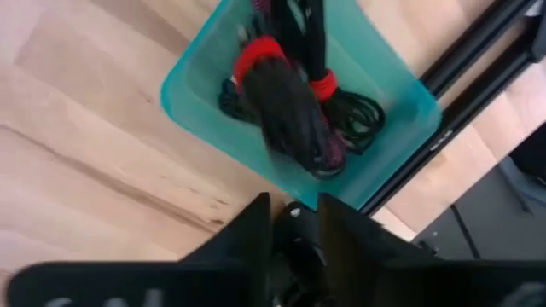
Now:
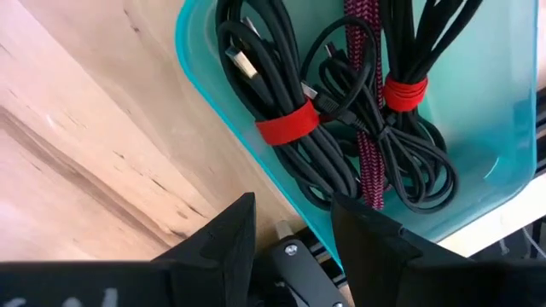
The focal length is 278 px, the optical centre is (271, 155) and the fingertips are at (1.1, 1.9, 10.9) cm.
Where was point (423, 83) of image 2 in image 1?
[329, 75]
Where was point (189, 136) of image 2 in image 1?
[201, 153]
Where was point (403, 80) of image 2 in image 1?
[313, 79]
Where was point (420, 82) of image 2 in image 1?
[325, 76]
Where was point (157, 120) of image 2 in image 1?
[178, 149]
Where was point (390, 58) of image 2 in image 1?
[299, 64]
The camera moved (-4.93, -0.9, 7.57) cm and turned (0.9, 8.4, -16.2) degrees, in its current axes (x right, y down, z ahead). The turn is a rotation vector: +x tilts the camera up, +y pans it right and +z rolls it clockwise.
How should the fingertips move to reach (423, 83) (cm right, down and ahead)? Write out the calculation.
In image 1: (329, 75)
Lens distortion: small
With the camera's turn undone = (329, 75) rotated by (-0.9, -8.4, 16.2) degrees = (307, 95)
Disparity in x = 307 − 423 = -116 px
Pixels from centre = 307 − 271 = 36 px
Depth = (focal length × move right − pixels from centre × move ahead) / disparity = (278 × (-4.93) − 36 × 7.57) / (-116) = (-1370.54 − 272.52) / (-116) = -1643.06 / (-116) = 14.2 cm
Right of the camera = (x − centre x) × depth / focal length = (423 − 271) × 14.2 / 278 = 7.8 cm
Down from the camera = (y − centre y) × depth / focal length = (83 − 155) × 14.2 / 278 = -3.7 cm
From the fingertips = (right, down, depth) − fingertips = (7.8, -3.7, 14.2) − (1.1, 1.9, 10.9) = (6.7, -5.6, 3.3) cm
Between the fingers? no
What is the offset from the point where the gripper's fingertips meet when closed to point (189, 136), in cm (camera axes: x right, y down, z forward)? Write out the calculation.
In image 1: (201, 153)
Lens distortion: small
With the camera's turn undone = (201, 153) rotated by (-0.9, -8.4, 16.2) degrees = (159, 131)
Disparity in x = 159 − 189 = -30 px
Pixels from centre = 159 − 271 = -112 px
Depth = (focal length × move right − pixels from centre × move ahead) / disparity = (278 × (-4.93) − (-112) × 7.57) / (-30) = (-1370.54 − (-847.84)) / (-30) = -522.7 / (-30) = 17.4 cm
Right of the camera = (x − centre x) × depth / focal length = (189 − 271) × 17.4 / 278 = -5.1 cm
Down from the camera = (y − centre y) × depth / focal length = (136 − 155) × 17.4 / 278 = -1.2 cm
From the fingertips = (right, down, depth) − fingertips = (-5.1, -1.2, 17.4) − (1.1, 1.9, 10.9) = (-6.2, -3.1, 6.5) cm
Between the fingers? no
